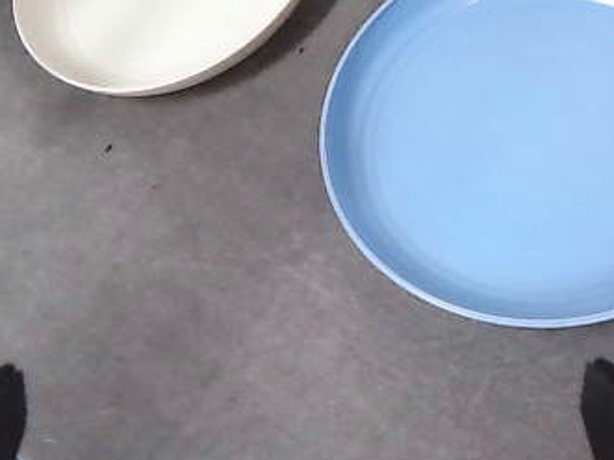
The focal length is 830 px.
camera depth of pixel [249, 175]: 435 mm
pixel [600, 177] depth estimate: 375 mm
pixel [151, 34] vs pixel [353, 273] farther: Pixel [151, 34]
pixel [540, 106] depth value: 395 mm
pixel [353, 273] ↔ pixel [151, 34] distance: 200 mm
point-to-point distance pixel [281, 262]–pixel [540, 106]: 145 mm
